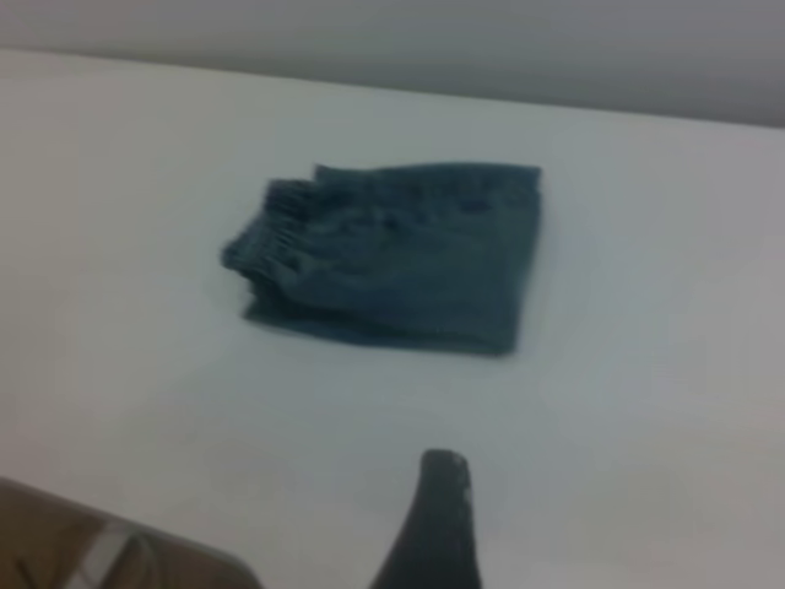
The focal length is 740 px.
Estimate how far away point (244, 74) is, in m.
0.97
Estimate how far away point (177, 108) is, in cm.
94.2
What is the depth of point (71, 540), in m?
0.53
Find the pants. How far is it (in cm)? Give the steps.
Position in the image: (394, 257)
Edge pixels: (234, 239), (532, 262)
Size in the image = sqrt((532 - 234)^2 + (262 - 239)^2) = 299 px
Physical size: about 27.0 cm
Distance = focal length * physical size / size in the image = 740 * 27.0 / 299 = 66.8 cm
